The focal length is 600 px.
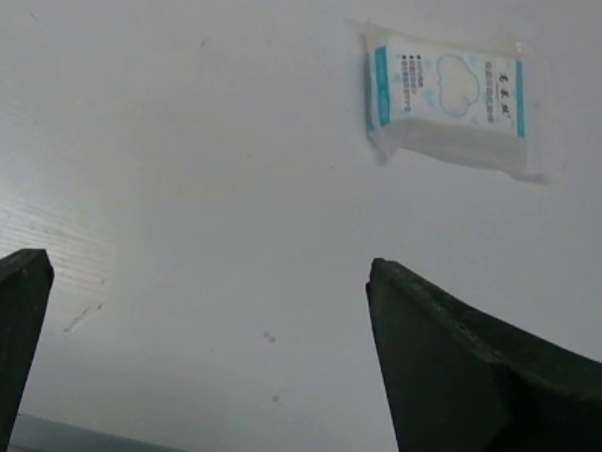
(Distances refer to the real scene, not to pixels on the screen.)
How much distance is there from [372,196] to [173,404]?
20.5 cm

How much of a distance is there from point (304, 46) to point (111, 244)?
206 millimetres

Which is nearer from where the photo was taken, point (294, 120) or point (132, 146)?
point (132, 146)

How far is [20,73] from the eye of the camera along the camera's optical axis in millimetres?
362

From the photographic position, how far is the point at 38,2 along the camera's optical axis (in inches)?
14.66

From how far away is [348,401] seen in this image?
424 millimetres

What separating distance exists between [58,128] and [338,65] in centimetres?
21.3

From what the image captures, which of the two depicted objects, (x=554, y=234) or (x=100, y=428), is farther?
(x=554, y=234)

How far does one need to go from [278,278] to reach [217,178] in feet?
0.27

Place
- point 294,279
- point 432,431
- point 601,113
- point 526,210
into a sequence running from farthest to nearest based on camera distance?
point 601,113, point 526,210, point 294,279, point 432,431

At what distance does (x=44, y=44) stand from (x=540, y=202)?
40.3cm

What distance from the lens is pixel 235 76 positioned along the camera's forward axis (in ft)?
1.38

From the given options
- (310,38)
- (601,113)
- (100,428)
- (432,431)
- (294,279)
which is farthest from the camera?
(601,113)

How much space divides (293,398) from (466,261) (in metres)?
0.17

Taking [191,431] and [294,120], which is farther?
[294,120]

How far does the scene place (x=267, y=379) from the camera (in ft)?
1.32

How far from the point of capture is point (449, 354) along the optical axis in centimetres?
10.2

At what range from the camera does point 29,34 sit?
36.7 cm

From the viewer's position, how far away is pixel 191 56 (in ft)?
1.35

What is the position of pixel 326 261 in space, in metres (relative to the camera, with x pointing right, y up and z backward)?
(0.017, -0.025, -0.431)

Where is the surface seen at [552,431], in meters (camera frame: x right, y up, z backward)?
(0.029, -0.024, -0.073)

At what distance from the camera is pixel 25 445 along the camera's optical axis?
1.142 feet

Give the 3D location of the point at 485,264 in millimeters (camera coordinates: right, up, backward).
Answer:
(142, -30, -484)
